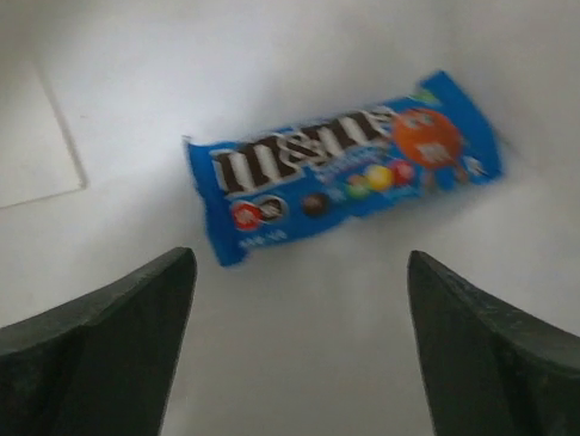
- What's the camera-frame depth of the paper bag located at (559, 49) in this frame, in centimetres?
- 24.8 cm
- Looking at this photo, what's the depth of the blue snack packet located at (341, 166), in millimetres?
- 212 mm
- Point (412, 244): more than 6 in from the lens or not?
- yep
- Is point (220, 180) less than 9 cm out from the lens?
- nope
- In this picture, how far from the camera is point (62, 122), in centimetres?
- 23.5 cm
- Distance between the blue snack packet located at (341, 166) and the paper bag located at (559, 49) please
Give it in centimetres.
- 14.9 cm
